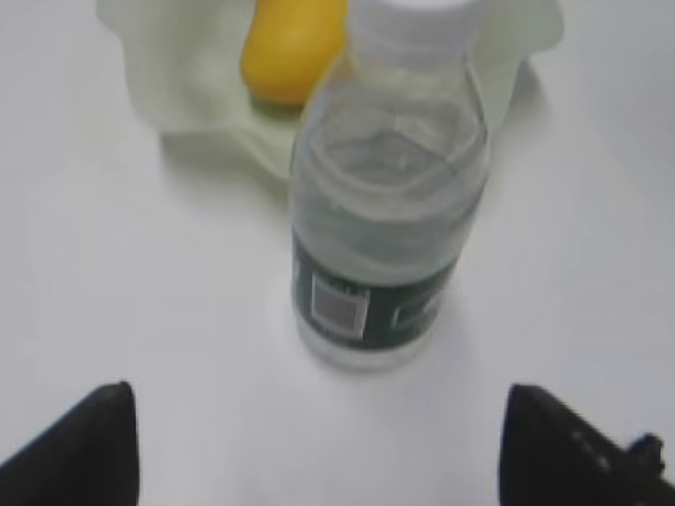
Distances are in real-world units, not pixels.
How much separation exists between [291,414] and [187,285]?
73mm

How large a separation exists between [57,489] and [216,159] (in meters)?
0.266

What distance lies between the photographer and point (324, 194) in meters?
0.198

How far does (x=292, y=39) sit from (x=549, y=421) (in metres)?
0.252

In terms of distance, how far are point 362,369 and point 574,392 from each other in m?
0.083

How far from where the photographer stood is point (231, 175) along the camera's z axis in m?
0.335

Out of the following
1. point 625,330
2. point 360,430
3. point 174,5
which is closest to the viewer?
point 360,430

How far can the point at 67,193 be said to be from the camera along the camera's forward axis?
0.327 m

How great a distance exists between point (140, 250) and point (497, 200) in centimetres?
16.4

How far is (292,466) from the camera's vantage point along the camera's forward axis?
0.872 ft

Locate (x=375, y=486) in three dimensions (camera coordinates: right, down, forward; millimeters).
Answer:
(14, 85, 263)

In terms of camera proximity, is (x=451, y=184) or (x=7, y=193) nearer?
(x=451, y=184)

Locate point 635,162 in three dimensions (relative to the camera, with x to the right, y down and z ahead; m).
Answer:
(0.141, -0.043, 0.347)

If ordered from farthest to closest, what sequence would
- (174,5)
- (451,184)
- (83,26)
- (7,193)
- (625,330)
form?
(83,26)
(174,5)
(7,193)
(625,330)
(451,184)

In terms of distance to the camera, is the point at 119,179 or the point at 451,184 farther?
the point at 119,179

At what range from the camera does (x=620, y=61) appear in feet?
1.258

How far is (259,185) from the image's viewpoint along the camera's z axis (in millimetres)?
332

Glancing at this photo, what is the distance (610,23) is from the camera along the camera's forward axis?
15.71 inches

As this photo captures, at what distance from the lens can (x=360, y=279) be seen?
0.714 feet

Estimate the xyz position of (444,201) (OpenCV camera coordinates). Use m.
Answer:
(0.029, -0.014, 0.195)

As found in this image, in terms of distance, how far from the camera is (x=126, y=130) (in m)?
0.347

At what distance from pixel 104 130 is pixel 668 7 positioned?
1.029 feet

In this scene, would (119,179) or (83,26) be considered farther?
(83,26)
